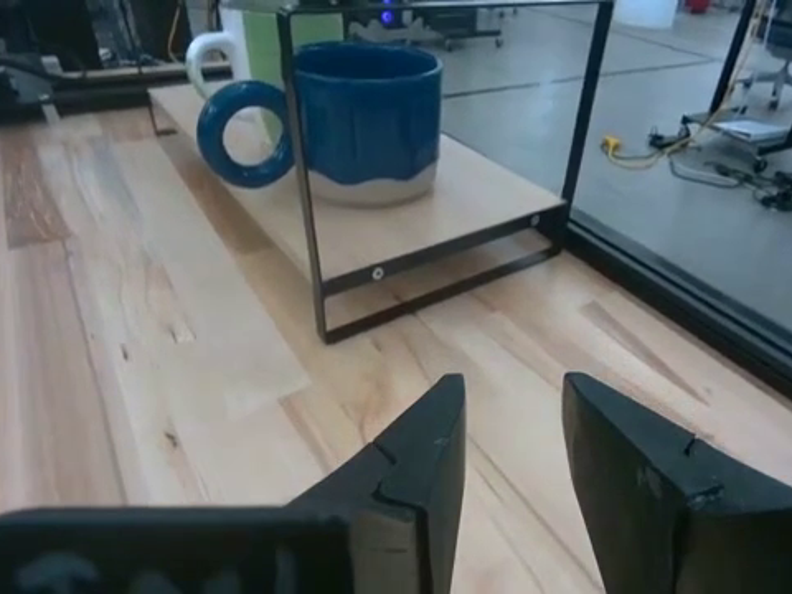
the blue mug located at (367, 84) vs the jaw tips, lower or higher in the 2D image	higher
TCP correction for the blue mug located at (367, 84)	2.7in to the left; 2.5in up
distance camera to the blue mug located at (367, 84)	12.8in
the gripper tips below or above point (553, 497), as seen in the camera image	above
